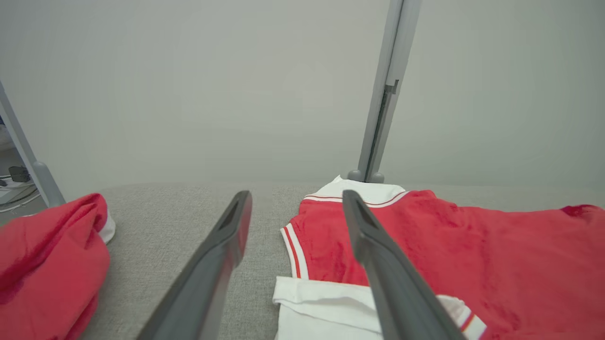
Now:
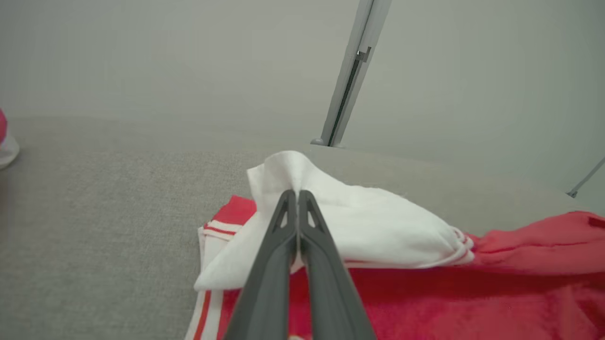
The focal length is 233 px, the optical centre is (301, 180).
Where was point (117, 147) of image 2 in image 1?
[192, 212]
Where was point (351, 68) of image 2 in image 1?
[380, 101]
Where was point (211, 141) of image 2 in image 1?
[267, 196]
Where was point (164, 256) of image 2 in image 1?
[256, 321]
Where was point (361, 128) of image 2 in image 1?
[397, 155]
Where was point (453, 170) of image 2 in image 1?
[507, 193]
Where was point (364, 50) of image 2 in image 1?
[391, 83]
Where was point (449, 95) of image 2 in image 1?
[485, 112]
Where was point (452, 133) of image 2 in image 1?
[494, 148]
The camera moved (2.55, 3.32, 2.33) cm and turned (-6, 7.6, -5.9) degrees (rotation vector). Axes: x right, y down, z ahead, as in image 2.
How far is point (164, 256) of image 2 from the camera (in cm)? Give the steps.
Match in image 1: (256, 321)
Lens distortion: small
With the camera's turn undone = (256, 321) rotated by (6, -7.6, 5.9) degrees = (213, 287)
Parallax in x = 213 - 164 = 49 px
Pixels from centre = 213 - 301 = -88 px
Depth = (focal length × move right - pixels from centre × move ahead) / parallax = (233 × 2.55 - (-88) × 2.33) / 49 = (594.15 - (-205.04)) / 49 = 799.19 / 49 = 16.3 cm
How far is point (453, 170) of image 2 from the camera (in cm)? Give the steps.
Match in image 1: (507, 193)
Lens distortion: too large to triangulate
Depth ≈ 41.2 cm
